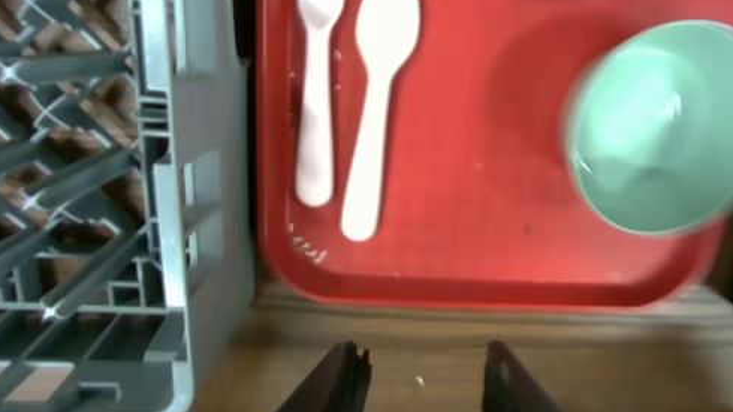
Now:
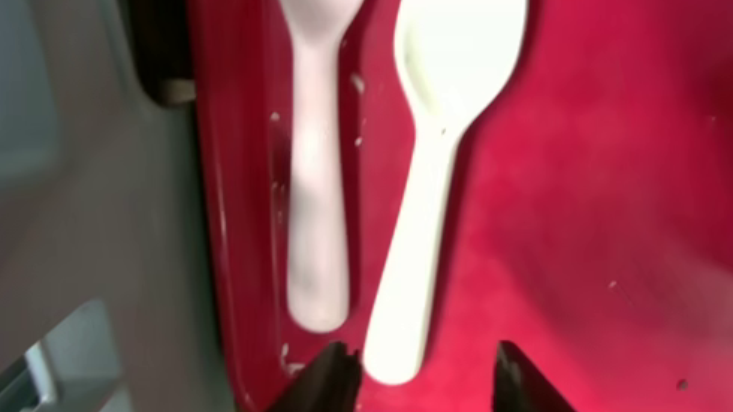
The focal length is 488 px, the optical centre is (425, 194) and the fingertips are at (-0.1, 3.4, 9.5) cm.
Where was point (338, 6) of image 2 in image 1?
[329, 14]
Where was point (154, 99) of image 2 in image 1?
[237, 61]
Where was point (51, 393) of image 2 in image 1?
[191, 197]
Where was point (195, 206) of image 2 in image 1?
[246, 126]
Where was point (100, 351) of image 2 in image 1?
[213, 181]
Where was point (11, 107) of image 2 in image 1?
[199, 45]
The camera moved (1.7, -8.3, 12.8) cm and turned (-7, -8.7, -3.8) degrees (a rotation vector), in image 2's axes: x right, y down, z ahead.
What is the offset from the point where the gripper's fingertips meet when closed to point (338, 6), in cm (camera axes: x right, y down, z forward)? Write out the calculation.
In image 1: (329, 14)
Lens distortion: small
Corrected for the turn = (329, 14) rotated by (7, 8.7, 3.8) degrees = (416, -57)
Shift in x = 416 - 338 = 78 px
Pixels from centre = 416 - 425 = -9 px
Depth = (focal length * move right - pixels from centre * move ahead) / shift = (488 * 1.7 - (-9) * 12.8) / 78 = (829.6 - (-115.2)) / 78 = 944.8 / 78 = 12.1 cm
Right of the camera = (x - centre x) * depth / focal length = (338 - 425) * 12.1 / 488 = -2.2 cm
Down from the camera = (y - centre y) * depth / focal length = (6 - 194) * 12.1 / 488 = -4.7 cm
Offset = (right, down, depth) - fingertips = (-2.2, -4.7, 12.1) - (-0.1, 3.4, 9.5) = (-2.1, -8.1, 2.6) cm
Would the fingertips close on that exact spot? no
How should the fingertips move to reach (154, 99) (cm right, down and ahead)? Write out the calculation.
In image 1: (237, 61)
Lens distortion: small
Corrected for the turn = (237, 61) rotated by (7, 8.7, 3.8) degrees = (323, -8)
Shift in x = 323 - 154 = 169 px
Pixels from centre = 323 - 425 = -102 px
Depth = (focal length * move right - pixels from centre * move ahead) / shift = (488 * 1.7 - (-102) * 12.8) / 169 = (829.6 - (-1305.6)) / 169 = 2135.2 / 169 = 12.6 cm
Right of the camera = (x - centre x) * depth / focal length = (154 - 425) * 12.6 / 488 = -7.0 cm
Down from the camera = (y - centre y) * depth / focal length = (99 - 194) * 12.6 / 488 = -2.5 cm
Offset = (right, down, depth) - fingertips = (-7.0, -2.5, 12.6) - (-0.1, 3.4, 9.5) = (-6.9, -5.9, 3.1) cm
Would the fingertips close on that exact spot? no
